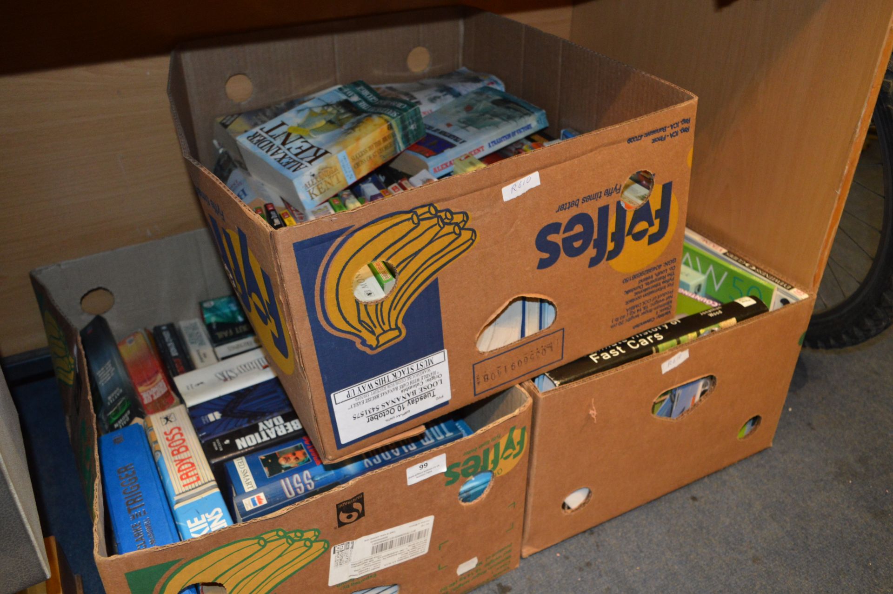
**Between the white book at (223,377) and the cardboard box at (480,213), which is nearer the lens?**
The cardboard box is in front.

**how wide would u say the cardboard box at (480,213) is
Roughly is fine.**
It's about 46 centimetres across.

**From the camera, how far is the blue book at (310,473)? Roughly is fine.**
Around 111 centimetres.

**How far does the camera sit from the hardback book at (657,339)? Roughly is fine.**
119 centimetres or so.

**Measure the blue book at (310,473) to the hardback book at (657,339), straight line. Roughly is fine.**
Approximately 42 centimetres.

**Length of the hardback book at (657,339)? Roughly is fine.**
Probably 26 centimetres.

